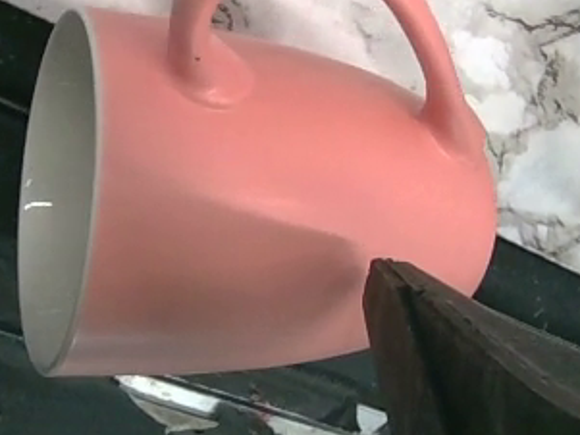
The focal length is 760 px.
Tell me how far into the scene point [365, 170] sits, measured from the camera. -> Around 157 millimeters.
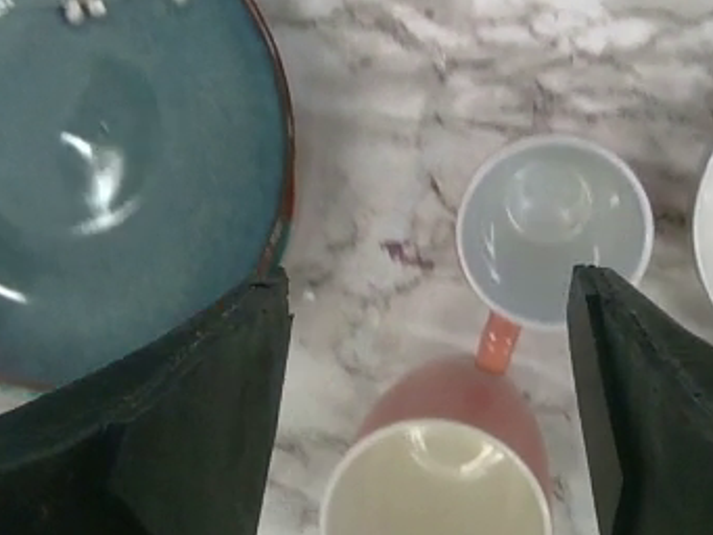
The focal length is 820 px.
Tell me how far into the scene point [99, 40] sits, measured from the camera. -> Around 348 millimeters.
